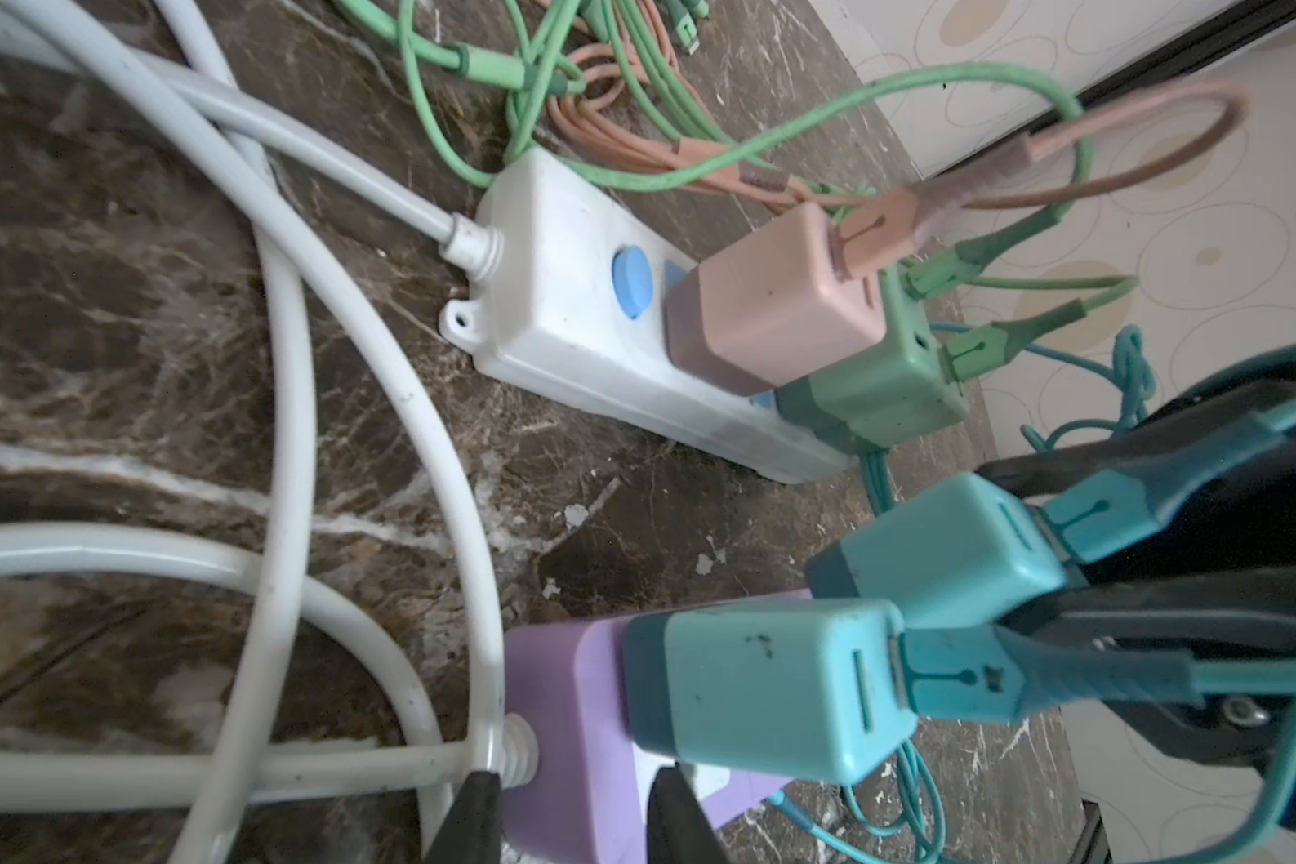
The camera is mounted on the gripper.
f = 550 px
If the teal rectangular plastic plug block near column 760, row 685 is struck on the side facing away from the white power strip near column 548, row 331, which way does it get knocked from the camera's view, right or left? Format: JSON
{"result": "left"}
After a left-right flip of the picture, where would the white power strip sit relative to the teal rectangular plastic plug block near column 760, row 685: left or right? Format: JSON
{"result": "right"}
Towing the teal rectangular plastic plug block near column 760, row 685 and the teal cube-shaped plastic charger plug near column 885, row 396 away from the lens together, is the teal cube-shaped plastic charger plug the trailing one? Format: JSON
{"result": "no"}
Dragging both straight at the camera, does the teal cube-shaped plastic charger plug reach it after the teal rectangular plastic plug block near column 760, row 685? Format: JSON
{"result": "yes"}
